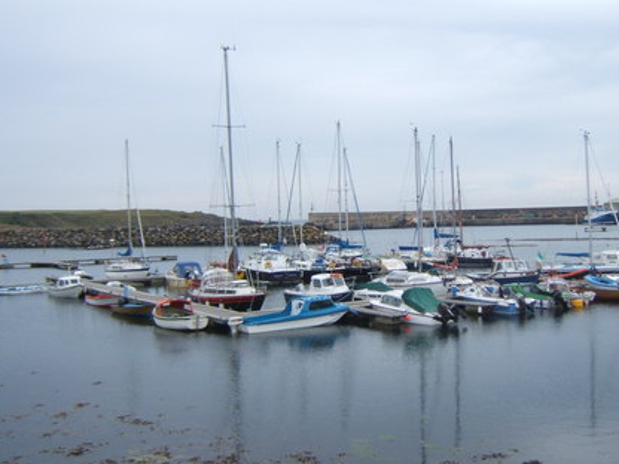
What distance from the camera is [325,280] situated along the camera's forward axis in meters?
40.8

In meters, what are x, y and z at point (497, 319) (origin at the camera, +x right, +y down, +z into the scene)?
(9.93, 4.62, 36.56)

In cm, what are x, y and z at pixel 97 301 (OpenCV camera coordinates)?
(-1407, 463, 4859)

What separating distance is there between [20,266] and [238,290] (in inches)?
2063

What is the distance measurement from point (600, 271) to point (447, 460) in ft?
132

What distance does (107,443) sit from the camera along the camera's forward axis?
17.6m

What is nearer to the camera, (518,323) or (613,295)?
(518,323)

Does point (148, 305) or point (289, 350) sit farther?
point (148, 305)

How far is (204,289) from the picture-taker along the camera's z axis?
41.0 m

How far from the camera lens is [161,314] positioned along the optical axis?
37.4 m

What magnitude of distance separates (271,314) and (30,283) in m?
41.4

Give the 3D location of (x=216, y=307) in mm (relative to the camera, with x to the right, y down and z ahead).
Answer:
(-5004, 4095, 38986)

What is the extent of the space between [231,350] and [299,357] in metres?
3.58

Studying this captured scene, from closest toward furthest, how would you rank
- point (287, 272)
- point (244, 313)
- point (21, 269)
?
point (244, 313)
point (287, 272)
point (21, 269)

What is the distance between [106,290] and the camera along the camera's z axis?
48.4 metres

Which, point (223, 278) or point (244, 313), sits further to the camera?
point (223, 278)

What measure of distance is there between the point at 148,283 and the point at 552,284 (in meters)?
34.9

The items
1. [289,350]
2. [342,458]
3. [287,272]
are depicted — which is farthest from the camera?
[287,272]

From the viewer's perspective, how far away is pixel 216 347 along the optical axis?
31351mm

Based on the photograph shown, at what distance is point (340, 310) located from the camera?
115 feet

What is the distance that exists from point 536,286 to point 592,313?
5533 millimetres

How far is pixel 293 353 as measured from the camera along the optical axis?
2935cm

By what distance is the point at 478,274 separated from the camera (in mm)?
54196
